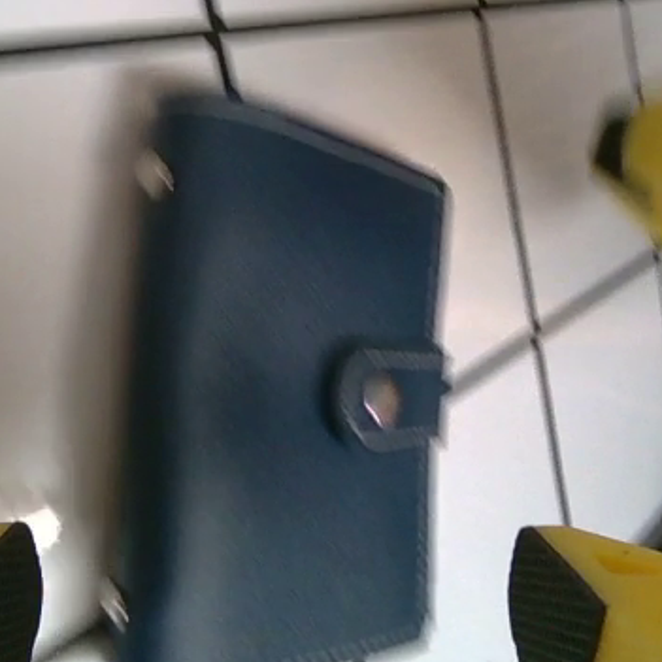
Question for the scene: gripper goes 4 centimeters ahead in its facing direction — is the wallet still beyond it?
[a] Yes [b] No
Answer: [a] Yes
State the lateral offset of the wallet with respect to the gripper tips. Measure in centimeters.
Answer: right 0.3 centimeters
